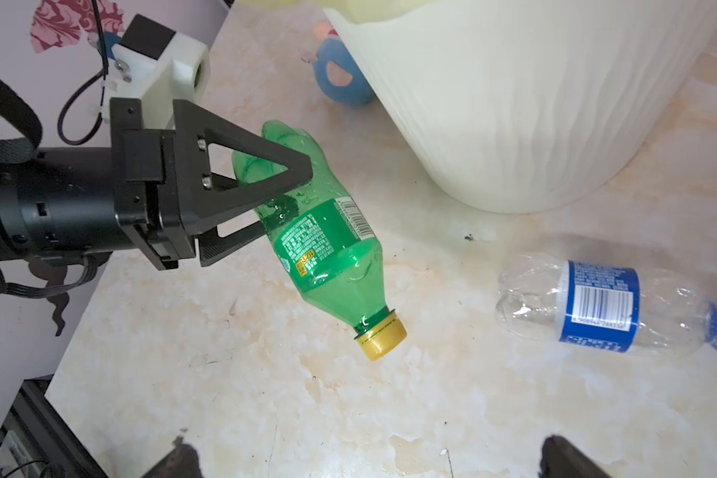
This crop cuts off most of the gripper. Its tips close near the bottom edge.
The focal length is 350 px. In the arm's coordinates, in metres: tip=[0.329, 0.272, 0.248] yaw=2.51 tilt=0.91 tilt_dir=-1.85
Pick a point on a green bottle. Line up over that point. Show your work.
Green bottle: pixel (327, 248)
Spot straight below the gripper: (478, 419)
Gap right in the image ~ -0.057 m
Gap up in the image ~ 0.093 m
Image right, in the arm's axes = (cos(yaw), sin(yaw)) = (cos(2.51), sin(2.51)) = (-0.807, 0.590)
Image up, in the arm's axes = (-sin(yaw), cos(yaw)) = (-0.590, -0.807)
Move = gap right * image right + gap up * image up = -0.057 * (-0.807, 0.590) + 0.093 * (-0.590, -0.807) = (-0.009, -0.109) m
Goal = tip + move = (0.329, 0.272) + (-0.009, -0.109) = (0.320, 0.163) m
Distance to move = sqrt((-0.009)**2 + (-0.109)**2) = 0.109 m
Lined up before the move (within 0.02 m)? 0.109 >= 0.02, so no
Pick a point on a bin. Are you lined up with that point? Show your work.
Bin: pixel (533, 97)
Spot straight below the gripper: (478, 419)
Gap right in the image ~ 0.065 m
Gap up in the image ~ 0.144 m
Image right, in the arm's axes = (cos(yaw), sin(yaw)) = (cos(2.51), sin(2.51)) = (-0.807, 0.590)
Image up, in the arm's axes = (-sin(yaw), cos(yaw)) = (-0.590, -0.807)
Move = gap right * image right + gap up * image up = 0.065 * (-0.807, 0.590) + 0.144 * (-0.590, -0.807) = (-0.137, -0.078) m
Goal = tip + move = (0.329, 0.272) + (-0.137, -0.078) = (0.192, 0.194) m
Distance to move = sqrt((-0.137)**2 + (-0.078)**2) = 0.158 m
Lined up (within 0.02 m)? 0.158 >= 0.02, so no
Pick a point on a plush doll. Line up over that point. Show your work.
Plush doll: pixel (338, 80)
Spot straight below the gripper: (478, 419)
Gap right in the image ~ -0.102 m
Gap up in the image ~ 0.318 m
Image right, in the arm's axes = (cos(yaw), sin(yaw)) = (cos(2.51), sin(2.51)) = (-0.807, 0.590)
Image up, in the arm's axes = (-sin(yaw), cos(yaw)) = (-0.590, -0.807)
Move = gap right * image right + gap up * image up = -0.102 * (-0.807, 0.590) + 0.318 * (-0.590, -0.807) = (-0.105, -0.317) m
Goal = tip + move = (0.329, 0.272) + (-0.105, -0.317) = (0.224, -0.045) m
Distance to move = sqrt((-0.105)**2 + (-0.317)**2) = 0.334 m
Lined up before the move (within 0.02 m)? 0.334 >= 0.02, so no
